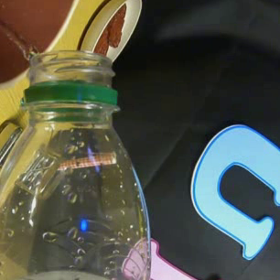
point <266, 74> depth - 83.6 cm
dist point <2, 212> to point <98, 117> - 4.6 cm
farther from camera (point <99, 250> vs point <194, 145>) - Point <194, 145>
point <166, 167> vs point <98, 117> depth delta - 59.0 cm
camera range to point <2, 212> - 8.4 cm
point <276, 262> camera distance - 68.9 cm
